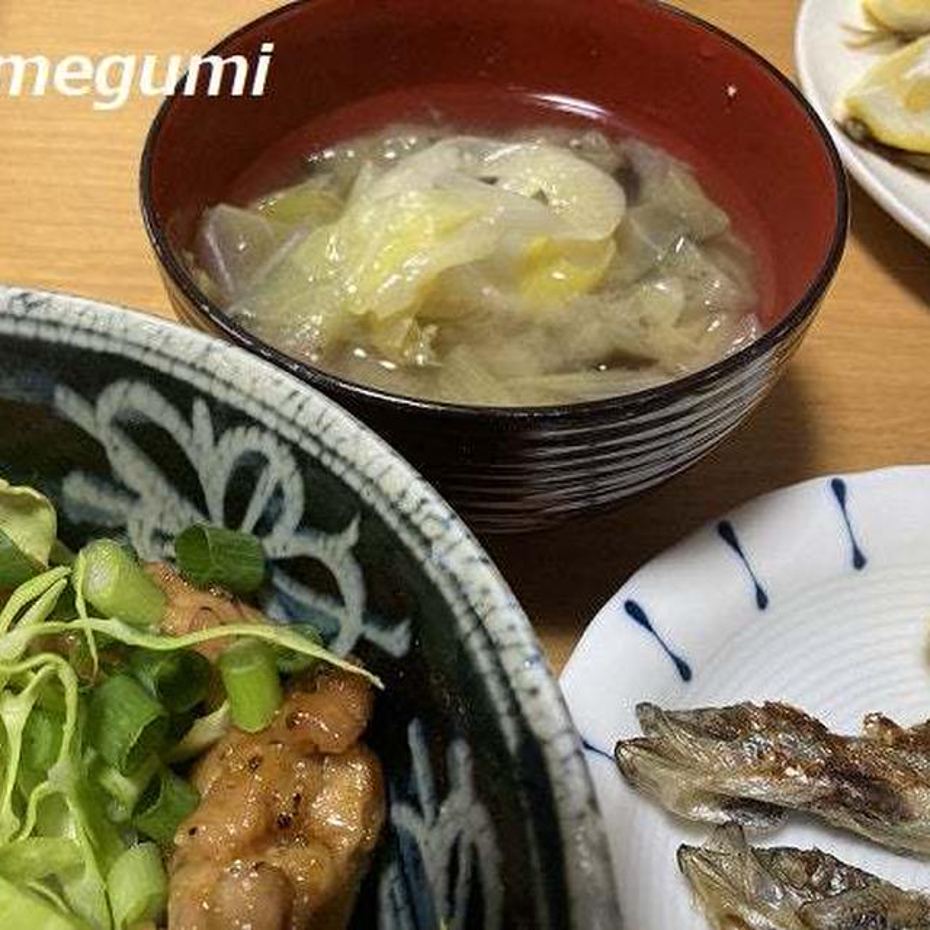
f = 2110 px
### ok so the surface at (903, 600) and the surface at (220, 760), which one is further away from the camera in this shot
the surface at (903, 600)

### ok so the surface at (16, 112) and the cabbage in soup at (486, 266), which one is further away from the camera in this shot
the surface at (16, 112)

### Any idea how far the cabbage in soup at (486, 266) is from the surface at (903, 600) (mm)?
87 millimetres

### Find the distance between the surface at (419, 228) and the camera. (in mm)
340 millimetres

